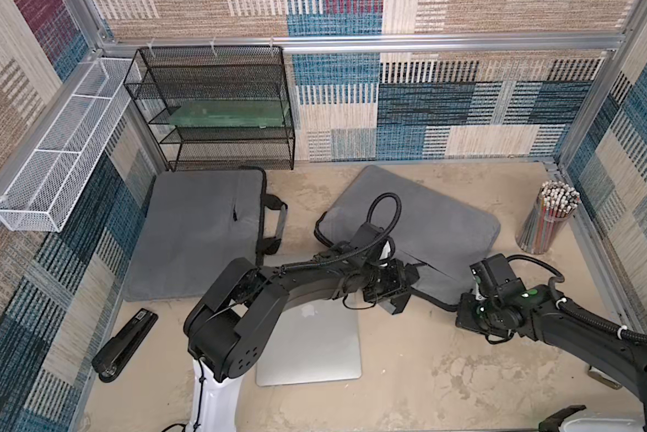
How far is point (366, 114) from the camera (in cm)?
114.9
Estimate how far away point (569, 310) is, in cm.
59.0
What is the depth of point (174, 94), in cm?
108.0
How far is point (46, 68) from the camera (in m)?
0.796
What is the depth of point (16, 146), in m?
0.722
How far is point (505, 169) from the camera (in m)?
1.231
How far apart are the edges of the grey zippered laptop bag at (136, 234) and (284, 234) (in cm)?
38.0
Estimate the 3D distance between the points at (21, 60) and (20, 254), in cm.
33.9
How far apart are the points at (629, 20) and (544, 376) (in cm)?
79.7
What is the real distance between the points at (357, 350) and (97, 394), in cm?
53.7
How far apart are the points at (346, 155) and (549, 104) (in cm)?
57.7
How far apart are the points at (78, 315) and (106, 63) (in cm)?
55.1
